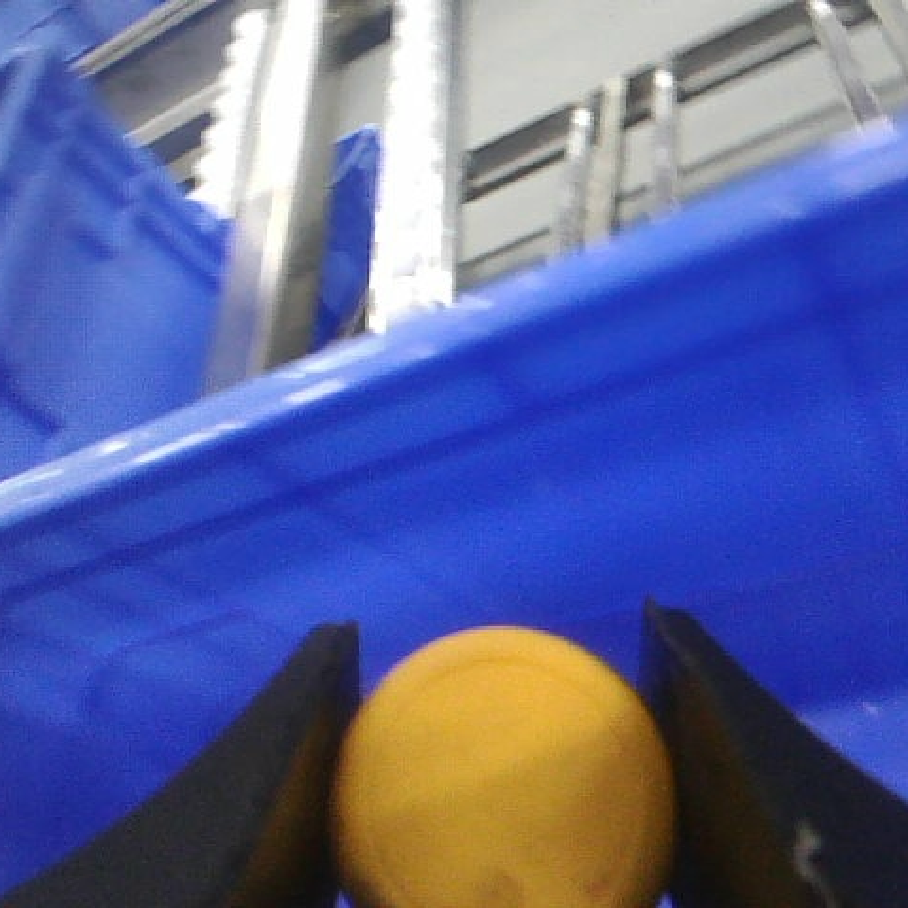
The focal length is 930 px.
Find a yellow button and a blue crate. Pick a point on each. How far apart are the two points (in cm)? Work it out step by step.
Yellow button: at (507, 776), depth ≈ 9.4 cm
Blue crate: at (53, 269), depth ≈ 45.6 cm
Gap in the image plane ≈ 23.9 cm
Depth gap = 45.6 - 9.4 = 36.2 cm
Distance = √(gap in the image plane² + depth gap²) = √(23.9² + 36.2²) = 43.4 cm
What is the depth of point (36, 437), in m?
0.421
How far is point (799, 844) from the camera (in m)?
0.068
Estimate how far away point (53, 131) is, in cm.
48.7
